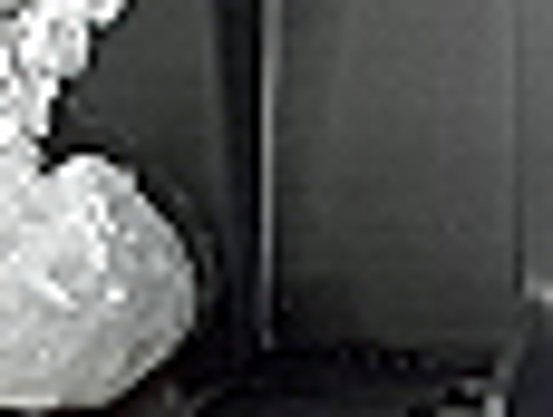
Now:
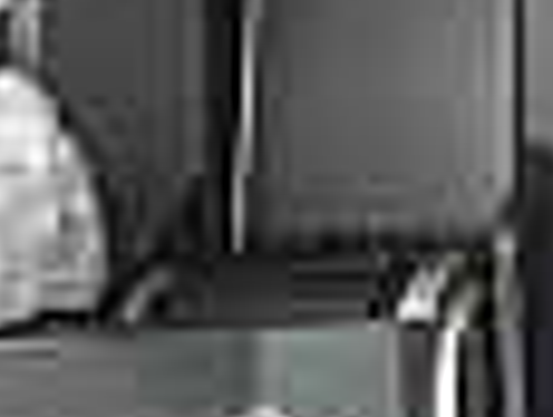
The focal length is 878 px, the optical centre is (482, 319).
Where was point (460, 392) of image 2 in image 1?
out of view
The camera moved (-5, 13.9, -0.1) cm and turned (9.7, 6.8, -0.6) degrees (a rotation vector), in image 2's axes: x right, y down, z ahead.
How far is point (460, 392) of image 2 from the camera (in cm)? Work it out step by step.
In image 1: out of view, so can't triangulate
Depth by eye: about 36.3 cm
